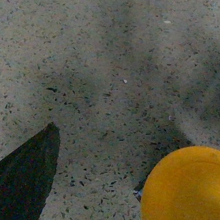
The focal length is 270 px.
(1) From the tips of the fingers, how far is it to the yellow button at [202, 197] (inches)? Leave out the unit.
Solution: 1.2
